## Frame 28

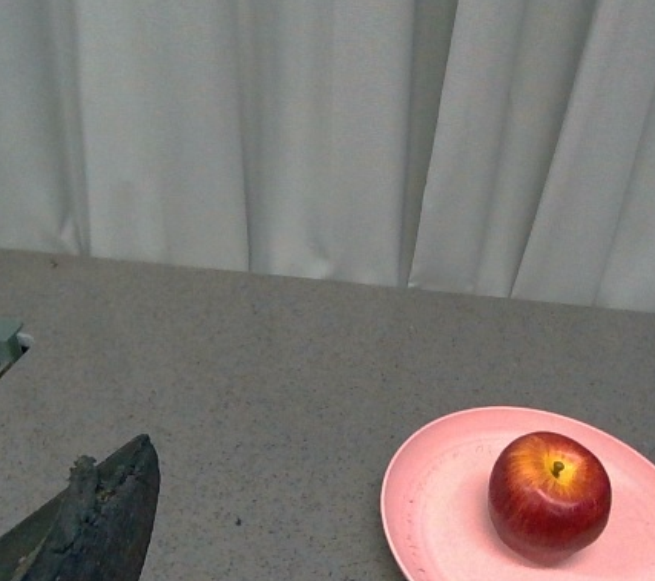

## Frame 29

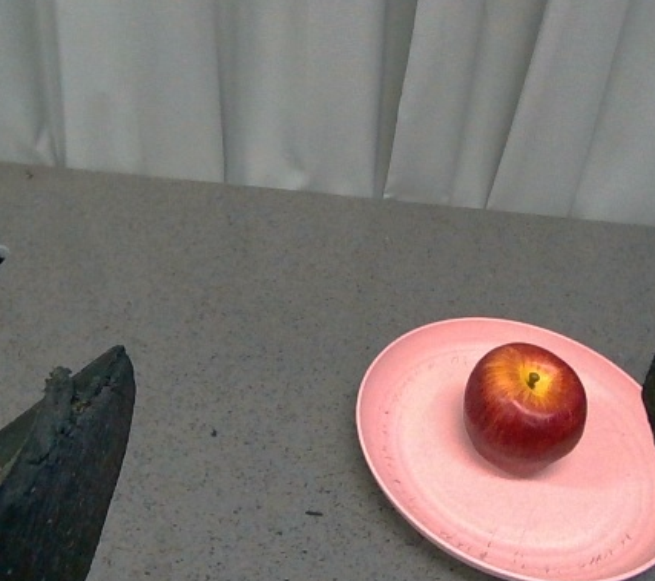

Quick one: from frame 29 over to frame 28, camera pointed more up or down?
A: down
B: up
B
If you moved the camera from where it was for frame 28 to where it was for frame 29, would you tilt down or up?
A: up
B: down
B
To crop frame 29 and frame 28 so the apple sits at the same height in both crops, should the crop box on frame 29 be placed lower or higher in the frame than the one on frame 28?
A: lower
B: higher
B
